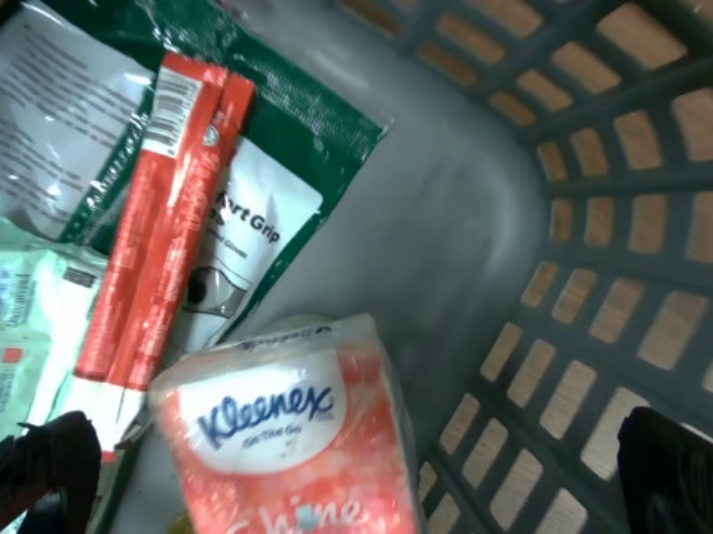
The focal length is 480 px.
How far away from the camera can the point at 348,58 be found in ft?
0.68

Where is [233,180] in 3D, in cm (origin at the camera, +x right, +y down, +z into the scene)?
(-4.9, -3.5, 19.6)

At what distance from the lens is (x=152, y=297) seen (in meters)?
0.17

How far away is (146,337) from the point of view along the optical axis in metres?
0.17

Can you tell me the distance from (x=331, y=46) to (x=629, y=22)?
4.74 inches

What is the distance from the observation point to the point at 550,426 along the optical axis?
159 millimetres

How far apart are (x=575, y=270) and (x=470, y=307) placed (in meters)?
0.06

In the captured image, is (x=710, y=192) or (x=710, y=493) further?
(x=710, y=192)

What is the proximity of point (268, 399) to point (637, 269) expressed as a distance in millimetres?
121

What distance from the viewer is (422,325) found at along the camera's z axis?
226 mm

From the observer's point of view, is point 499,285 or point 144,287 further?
point 499,285

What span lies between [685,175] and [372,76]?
0.419 feet

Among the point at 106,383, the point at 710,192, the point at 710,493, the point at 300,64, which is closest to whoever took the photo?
the point at 710,493

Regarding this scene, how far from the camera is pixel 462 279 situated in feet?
0.74

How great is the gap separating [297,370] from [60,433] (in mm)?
47

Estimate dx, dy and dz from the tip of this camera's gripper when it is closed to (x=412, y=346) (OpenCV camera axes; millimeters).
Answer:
(24, 4, 132)

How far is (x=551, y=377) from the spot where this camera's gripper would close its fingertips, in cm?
10.0

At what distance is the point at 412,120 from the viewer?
0.21 m

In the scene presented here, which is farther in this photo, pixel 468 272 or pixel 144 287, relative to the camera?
pixel 468 272

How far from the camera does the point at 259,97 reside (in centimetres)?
20.0

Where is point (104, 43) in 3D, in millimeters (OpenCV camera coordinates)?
(-98, -87, 188)

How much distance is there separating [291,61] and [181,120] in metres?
0.06

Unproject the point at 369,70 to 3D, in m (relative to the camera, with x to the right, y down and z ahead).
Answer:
(0.006, -0.085, 0.209)

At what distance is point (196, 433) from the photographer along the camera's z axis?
114 mm

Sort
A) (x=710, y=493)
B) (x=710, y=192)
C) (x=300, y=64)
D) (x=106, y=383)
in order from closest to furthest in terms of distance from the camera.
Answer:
1. (x=710, y=493)
2. (x=710, y=192)
3. (x=106, y=383)
4. (x=300, y=64)

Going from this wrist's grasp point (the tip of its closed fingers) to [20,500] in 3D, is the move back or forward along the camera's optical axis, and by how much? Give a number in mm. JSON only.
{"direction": "back", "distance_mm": 26}

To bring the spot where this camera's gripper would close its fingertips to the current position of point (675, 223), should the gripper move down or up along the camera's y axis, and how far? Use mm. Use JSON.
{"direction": "up", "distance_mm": 47}
